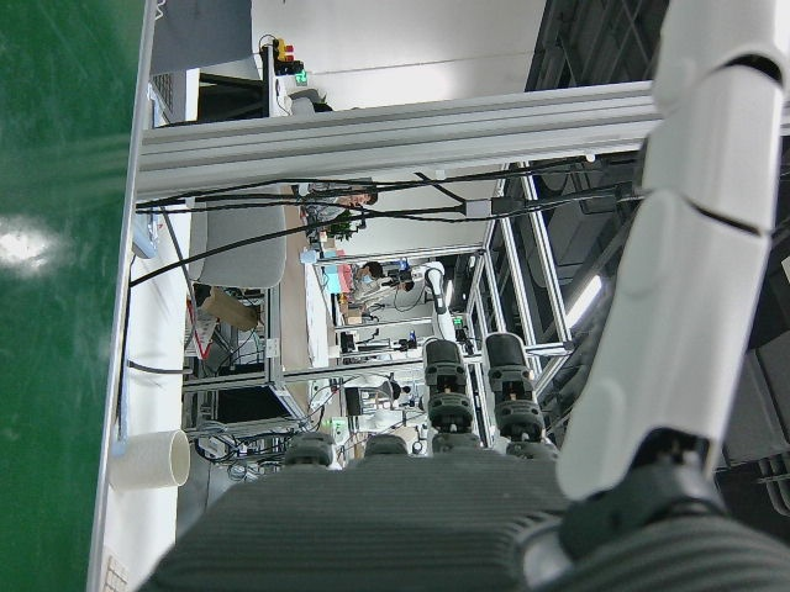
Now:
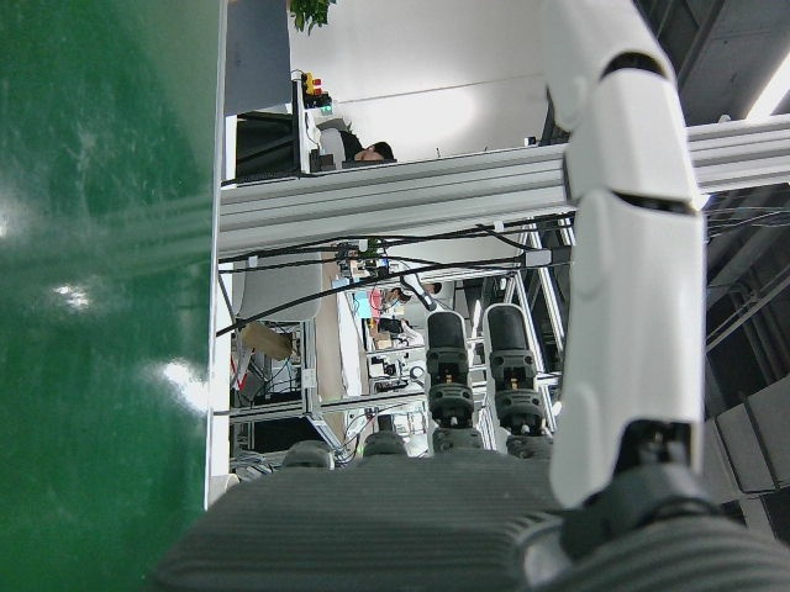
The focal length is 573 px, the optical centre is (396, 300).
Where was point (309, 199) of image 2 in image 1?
[253, 139]
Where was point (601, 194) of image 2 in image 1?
moved
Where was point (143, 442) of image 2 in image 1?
[23, 338]
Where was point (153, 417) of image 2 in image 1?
[38, 317]
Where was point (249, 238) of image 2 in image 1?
[185, 177]
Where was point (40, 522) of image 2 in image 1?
out of view
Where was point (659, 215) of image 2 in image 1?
moved
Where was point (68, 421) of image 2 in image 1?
out of view
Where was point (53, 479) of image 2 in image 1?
out of view
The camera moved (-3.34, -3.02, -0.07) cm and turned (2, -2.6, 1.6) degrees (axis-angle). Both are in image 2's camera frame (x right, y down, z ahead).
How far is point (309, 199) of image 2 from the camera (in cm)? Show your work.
Match in image 1: (253, 139)
Lens distortion: small
Corrected for the turn = (253, 139) rotated by (-2, 2.6, -1.6) degrees = (277, 166)
Disparity in y = 166 - 199 = -33 px
Pixels from centre = 166 - 300 = -134 px
Depth = (focal length * move down - pixels from centre * move ahead) / disparity = (573 * (-3.02) - (-134) * (-0.07)) / (-33) = (-1730.46 - 9.38) / (-33) = -1739.84 / (-33) = 52.7 cm
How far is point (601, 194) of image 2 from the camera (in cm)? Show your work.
Match in image 1: it moved, so can't triangulate
Estimated depth: about 8.9 cm
